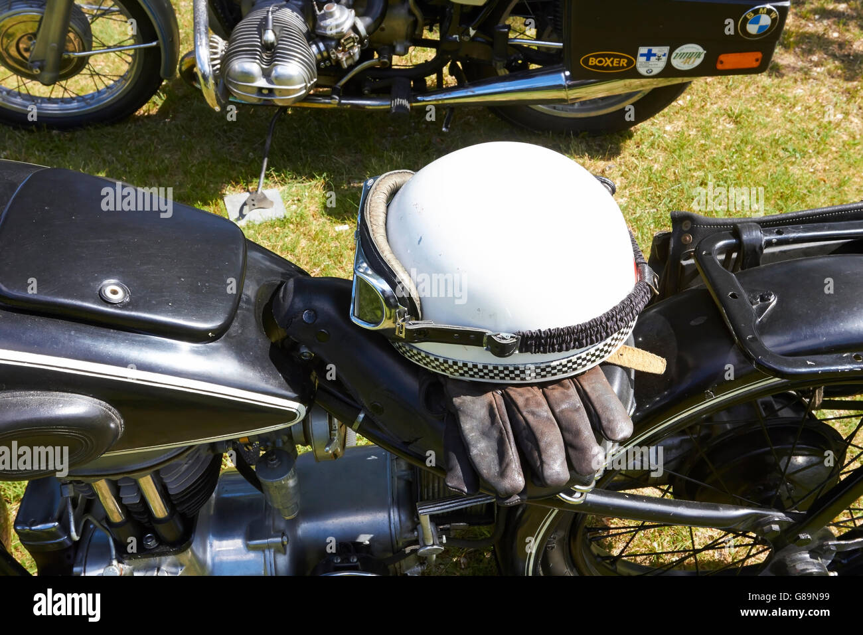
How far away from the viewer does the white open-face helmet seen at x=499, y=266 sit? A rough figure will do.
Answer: 1.06 meters
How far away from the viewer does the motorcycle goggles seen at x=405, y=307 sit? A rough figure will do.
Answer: 1.09 meters
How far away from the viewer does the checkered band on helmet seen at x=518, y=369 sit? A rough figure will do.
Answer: 1.11 meters
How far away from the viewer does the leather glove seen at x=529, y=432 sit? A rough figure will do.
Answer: 1.11 meters
